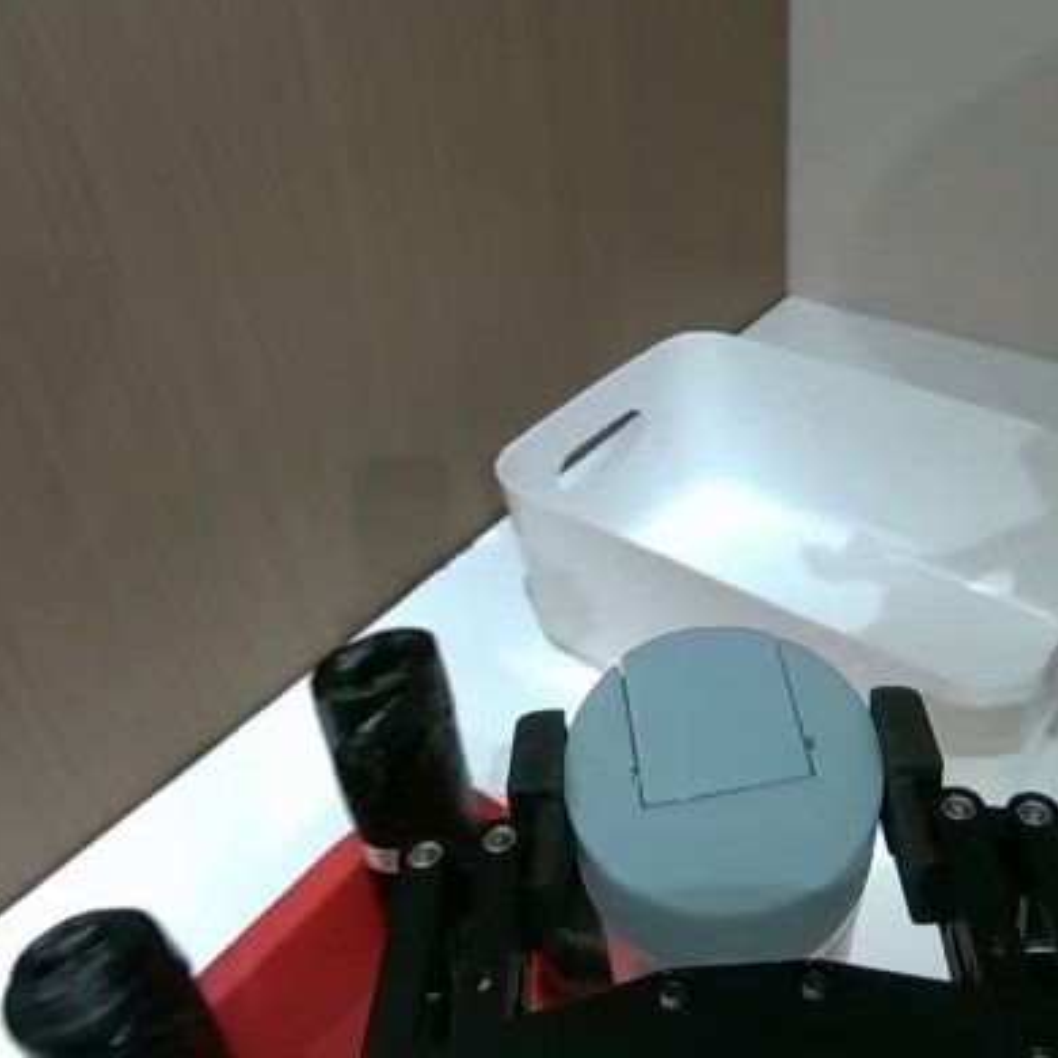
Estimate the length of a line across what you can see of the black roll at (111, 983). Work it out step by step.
Actual size ≈ 4.9 cm
Edge pixels: (9, 983), (193, 983)
Apparent size = 193 − 9 = 184 px
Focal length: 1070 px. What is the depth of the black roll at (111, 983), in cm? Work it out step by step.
Distance = focal length × actual size / apparent size = 1070 × 4.9 / 184 = 28.5 cm
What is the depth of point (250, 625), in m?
0.568
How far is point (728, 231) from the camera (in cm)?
86.5
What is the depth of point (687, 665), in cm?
18.2
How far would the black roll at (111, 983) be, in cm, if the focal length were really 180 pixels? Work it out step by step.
Distance = focal length × actual size / apparent size = 180 × 4.9 / 184 = 4.8 cm
